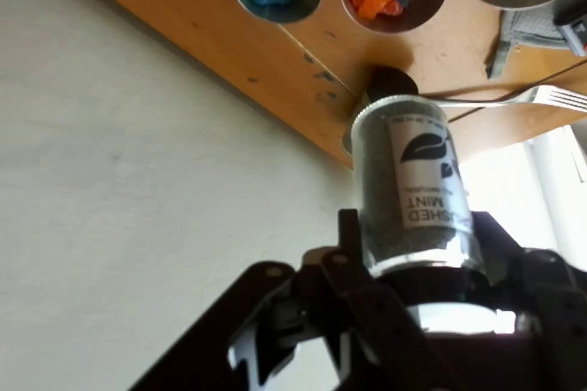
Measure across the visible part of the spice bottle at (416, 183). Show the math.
Physical span ≈ 3.7 cm
Edges: (356, 191), (461, 178)
Span in pixels = √((461 − 356)² + (191 − 178)²) = 106 px
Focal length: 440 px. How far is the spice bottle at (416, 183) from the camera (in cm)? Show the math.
Distance from the camera = focal length × physical span / span in pixels = 440 × 3.7 / 106 = 15.4 cm
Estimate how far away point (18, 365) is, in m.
0.247
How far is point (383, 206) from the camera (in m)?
0.144
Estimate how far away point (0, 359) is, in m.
0.241
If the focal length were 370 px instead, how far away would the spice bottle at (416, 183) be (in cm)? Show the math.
Distance from the camera = focal length × physical span / span in pixels = 370 × 3.7 / 106 = 12.9 cm
